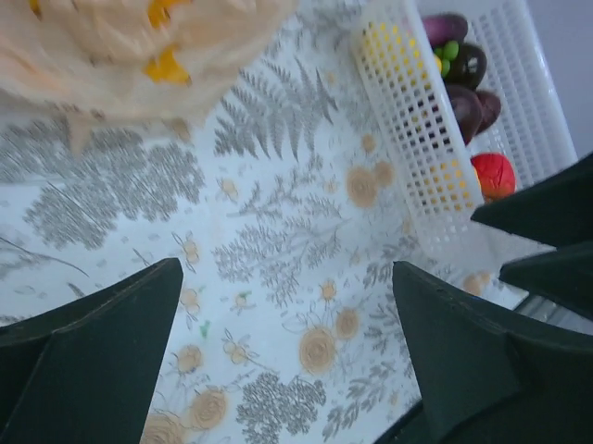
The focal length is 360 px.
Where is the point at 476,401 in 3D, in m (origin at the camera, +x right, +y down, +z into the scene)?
(0.044, 0.041, 0.084)

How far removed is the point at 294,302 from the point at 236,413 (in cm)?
9.8

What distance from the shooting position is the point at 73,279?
22.9 centimetres

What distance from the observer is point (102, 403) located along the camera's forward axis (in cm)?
8.9

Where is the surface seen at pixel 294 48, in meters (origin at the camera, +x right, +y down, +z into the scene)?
(0.005, -0.179, 0.364)

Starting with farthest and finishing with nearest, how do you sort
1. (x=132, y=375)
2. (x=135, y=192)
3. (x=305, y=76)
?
(x=305, y=76)
(x=135, y=192)
(x=132, y=375)

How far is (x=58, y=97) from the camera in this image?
0.218 meters

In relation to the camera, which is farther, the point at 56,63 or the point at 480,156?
the point at 480,156

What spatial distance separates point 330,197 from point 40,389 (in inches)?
12.24

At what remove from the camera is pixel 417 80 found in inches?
12.84

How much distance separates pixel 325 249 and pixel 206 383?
0.513ft

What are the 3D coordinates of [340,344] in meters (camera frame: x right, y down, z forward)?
(0.048, 0.111, 0.338)

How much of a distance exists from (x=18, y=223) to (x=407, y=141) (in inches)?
13.20

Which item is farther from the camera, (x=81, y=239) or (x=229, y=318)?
(x=229, y=318)

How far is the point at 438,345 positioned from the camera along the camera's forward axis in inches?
4.09

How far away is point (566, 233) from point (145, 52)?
1.046 feet

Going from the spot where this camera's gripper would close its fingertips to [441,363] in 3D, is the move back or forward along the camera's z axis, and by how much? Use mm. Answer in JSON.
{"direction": "back", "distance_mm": 47}

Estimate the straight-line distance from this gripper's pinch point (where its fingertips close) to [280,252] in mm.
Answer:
168

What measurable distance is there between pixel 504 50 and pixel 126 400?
1.847ft

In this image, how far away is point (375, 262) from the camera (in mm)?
380

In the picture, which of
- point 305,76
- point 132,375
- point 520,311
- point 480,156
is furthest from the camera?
point 520,311

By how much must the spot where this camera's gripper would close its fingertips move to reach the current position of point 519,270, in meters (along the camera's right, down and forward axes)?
(0.131, 0.008, 0.054)

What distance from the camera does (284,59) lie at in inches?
14.00

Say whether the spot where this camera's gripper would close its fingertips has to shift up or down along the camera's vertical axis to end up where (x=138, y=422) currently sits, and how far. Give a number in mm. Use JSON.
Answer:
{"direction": "down", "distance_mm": 43}

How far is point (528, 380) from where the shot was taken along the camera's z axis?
0.066 metres

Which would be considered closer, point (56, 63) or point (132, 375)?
point (132, 375)

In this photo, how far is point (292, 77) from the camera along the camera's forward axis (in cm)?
35.7
